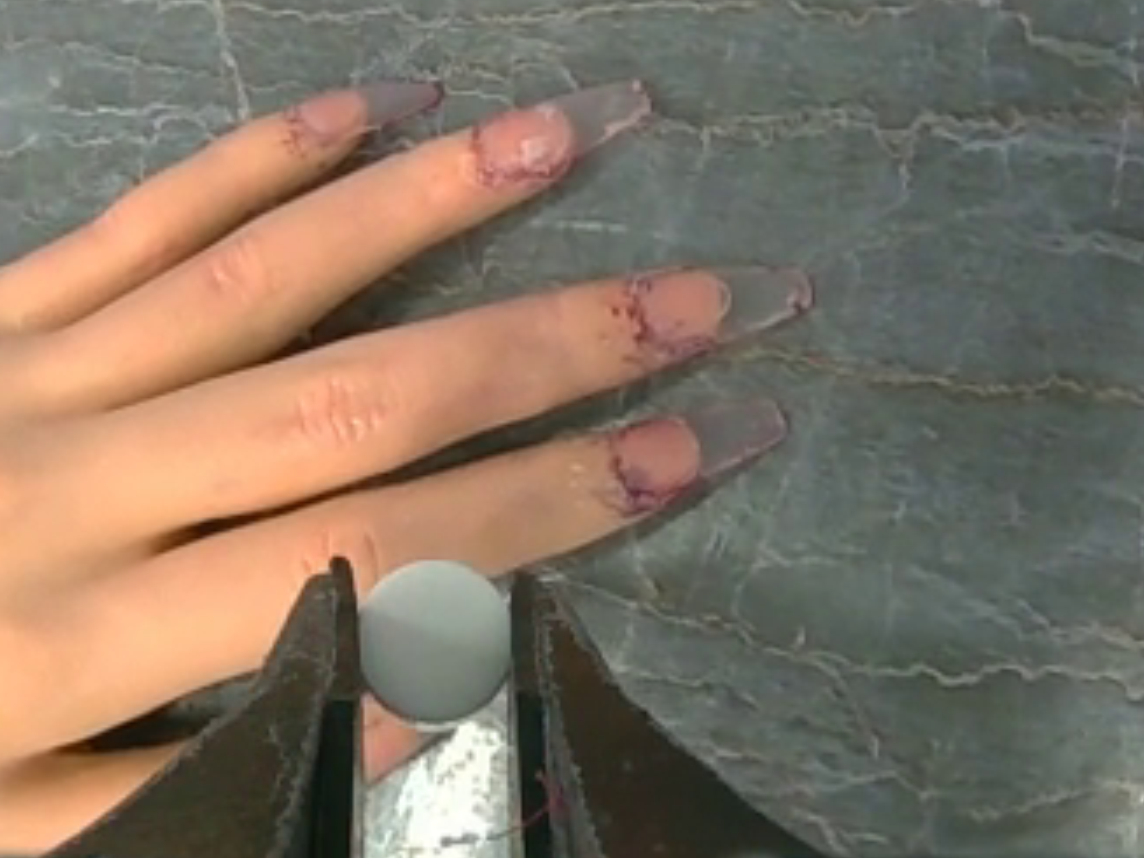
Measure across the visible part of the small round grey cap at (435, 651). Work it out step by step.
True size ≈ 1.6 cm
Edge pixels: (435, 562), (435, 726)
Size in pixels = 726 - 562 = 164 px
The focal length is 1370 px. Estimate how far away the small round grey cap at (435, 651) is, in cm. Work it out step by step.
Depth = focal length · true size / size in pixels = 1370 · 1.6 / 164 = 13.4 cm
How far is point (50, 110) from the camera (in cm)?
22.3
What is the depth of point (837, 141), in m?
0.18
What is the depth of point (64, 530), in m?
0.17
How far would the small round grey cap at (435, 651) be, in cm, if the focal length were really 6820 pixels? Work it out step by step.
Depth = focal length · true size / size in pixels = 6820 · 1.6 / 164 = 66.5 cm
